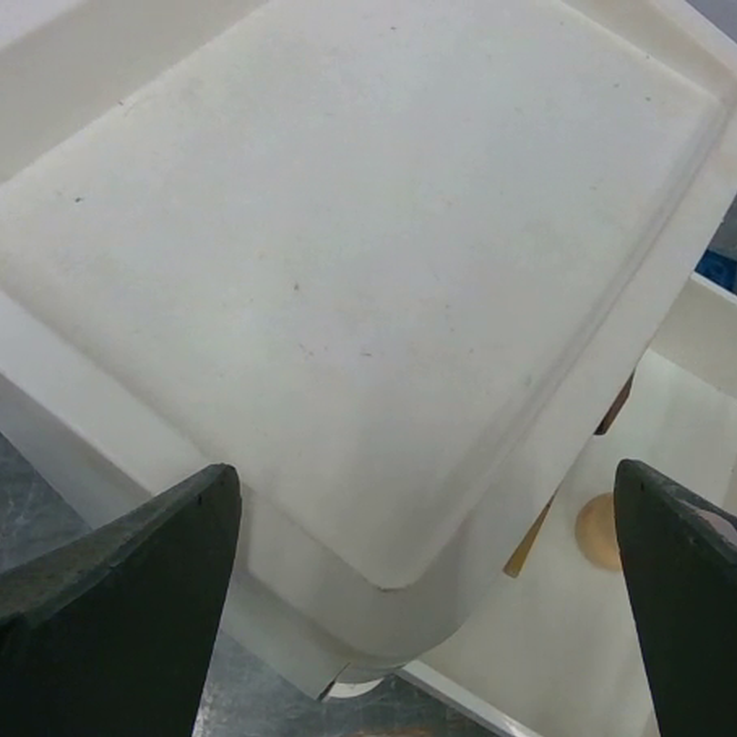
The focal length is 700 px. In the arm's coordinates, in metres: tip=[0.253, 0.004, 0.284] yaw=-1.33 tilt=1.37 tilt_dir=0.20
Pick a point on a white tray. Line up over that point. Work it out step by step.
White tray: at (729, 421)
Spot straight below the gripper: (400, 529)
Offset right in the picture ≈ 0.212 m
Offset up in the picture ≈ 0.118 m
Picture right, in the arm's axes = (cos(yaw), sin(yaw)) = (cos(-1.33), sin(-1.33)) = (0.238, -0.971)
Picture up, in the arm's axes = (-sin(yaw), cos(yaw)) = (0.971, 0.238)
Move = offset right · picture right + offset up · picture up = 0.212 · (0.238, -0.971) + 0.118 · (0.971, 0.238) = (0.165, -0.178) m
Goal = tip + move = (0.253, 0.004) + (0.165, -0.178) = (0.418, -0.174) m
Length of the move = √(0.165² + (-0.178)²) = 0.243 m
Lined up before moving (within 0.02 m)? 0.243 ≥ 0.02, so no
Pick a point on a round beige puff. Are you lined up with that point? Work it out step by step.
Round beige puff: at (596, 536)
Spot straight below the gripper: (400, 529)
Offset right in the picture ≈ 0.114 m
Offset up in the picture ≈ 0.042 m
Picture right, in the arm's axes = (cos(yaw), sin(yaw)) = (cos(-1.33), sin(-1.33)) = (0.238, -0.971)
Picture up, in the arm's axes = (-sin(yaw), cos(yaw)) = (0.971, 0.238)
Move = offset right · picture right + offset up · picture up = 0.114 · (0.238, -0.971) + 0.042 · (0.971, 0.238) = (0.068, -0.101) m
Goal = tip + move = (0.253, 0.004) + (0.068, -0.101) = (0.321, -0.097) m
Length of the move = √(0.068² + (-0.101)²) = 0.122 m
Lined up (within 0.02 m)? 0.122 ≥ 0.02, so no
